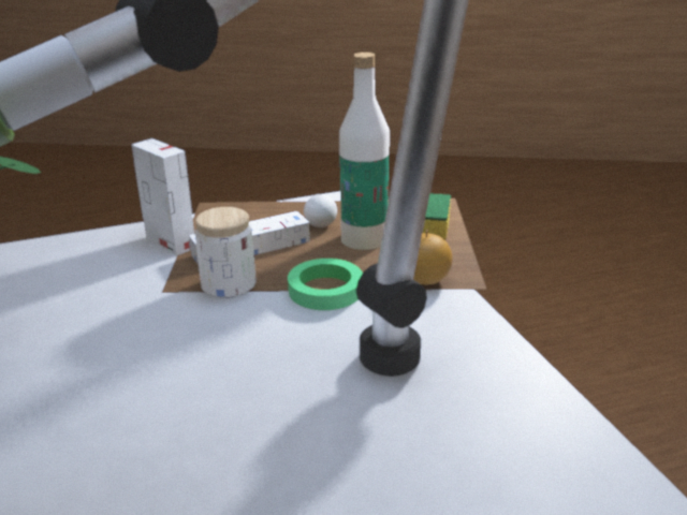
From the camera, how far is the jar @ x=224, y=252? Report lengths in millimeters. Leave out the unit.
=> 997
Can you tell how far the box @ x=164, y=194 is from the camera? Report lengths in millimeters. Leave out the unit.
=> 1112
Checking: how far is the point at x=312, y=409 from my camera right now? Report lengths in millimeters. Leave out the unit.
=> 822
